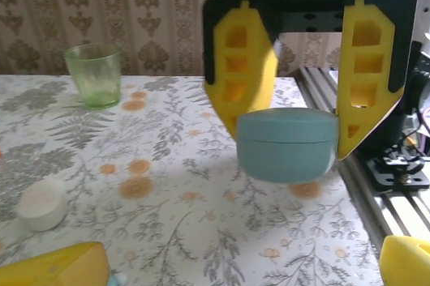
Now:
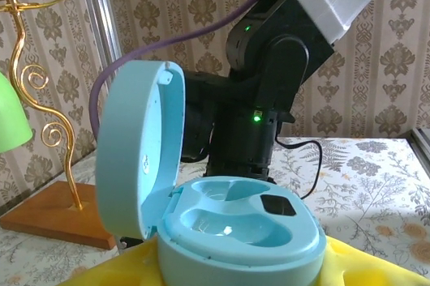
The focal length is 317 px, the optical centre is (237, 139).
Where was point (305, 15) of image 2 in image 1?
out of view
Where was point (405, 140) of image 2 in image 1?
[292, 79]
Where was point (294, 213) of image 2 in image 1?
moved
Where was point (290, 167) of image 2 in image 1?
[173, 108]
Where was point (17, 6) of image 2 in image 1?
out of view
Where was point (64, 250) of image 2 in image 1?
out of view
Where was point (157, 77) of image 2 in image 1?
moved
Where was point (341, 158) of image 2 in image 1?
hidden
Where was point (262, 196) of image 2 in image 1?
moved
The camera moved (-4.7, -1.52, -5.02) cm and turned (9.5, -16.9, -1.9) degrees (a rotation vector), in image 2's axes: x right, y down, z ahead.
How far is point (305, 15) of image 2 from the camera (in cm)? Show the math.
Same point in image 1: out of view, so can't triangulate
Depth ≈ 23.2 cm
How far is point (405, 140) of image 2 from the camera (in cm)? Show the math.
Same point in image 1: (292, 79)
Lens distortion: small
Without the rotation = (292, 79) rotated by (-9.5, 16.9, 1.9) degrees = (396, 133)
Parallax in x = 396 − 405 = -9 px, too small to triangulate
Depth ≈ 66.6 cm
